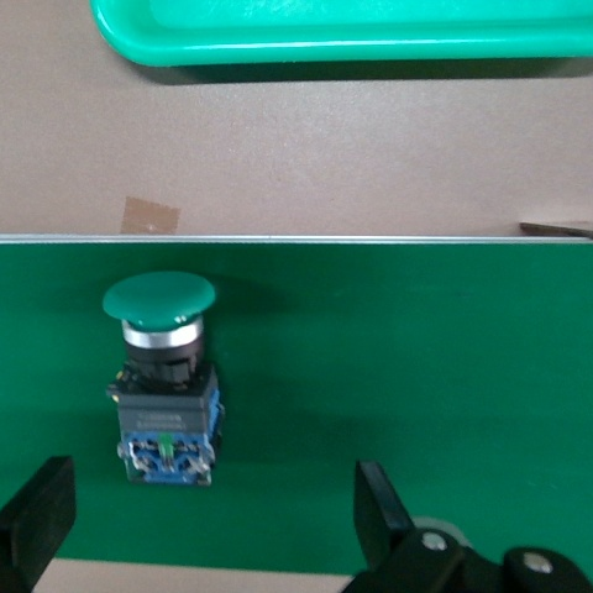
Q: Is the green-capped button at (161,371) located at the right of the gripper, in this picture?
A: no
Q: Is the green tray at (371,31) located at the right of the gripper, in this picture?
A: yes
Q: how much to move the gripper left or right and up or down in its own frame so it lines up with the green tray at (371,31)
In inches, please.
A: right: 2.6 / up: 6.8
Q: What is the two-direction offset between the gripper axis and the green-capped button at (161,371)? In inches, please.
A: left: 0.8 / up: 1.3
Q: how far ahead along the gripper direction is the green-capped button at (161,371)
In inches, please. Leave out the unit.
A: 0.3
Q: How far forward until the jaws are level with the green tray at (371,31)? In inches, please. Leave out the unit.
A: 2.6
